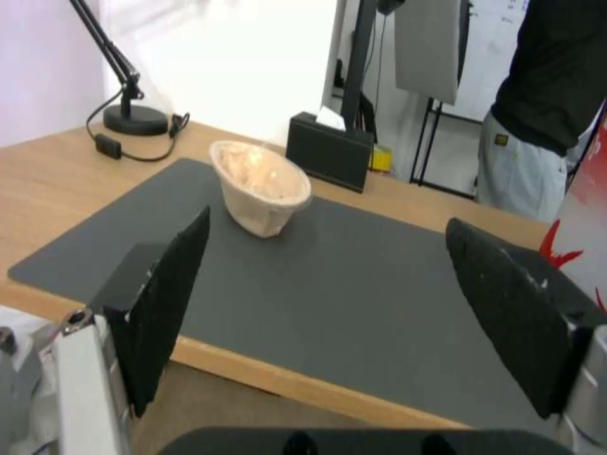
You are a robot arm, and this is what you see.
the surface at x=273, y=83–the surface at x=518, y=188 distance: 101 cm.
sensor-to-surface at x=403, y=85 distance: 218 cm.
the surface at x=349, y=186 distance from viewpoint: 73 cm.
the surface at x=479, y=416 z distance from camera: 31 cm.
depth of the surface at x=433, y=220: 69 cm.
depth to the surface at x=273, y=83: 87 cm.
depth reading for the surface at x=489, y=154: 127 cm.
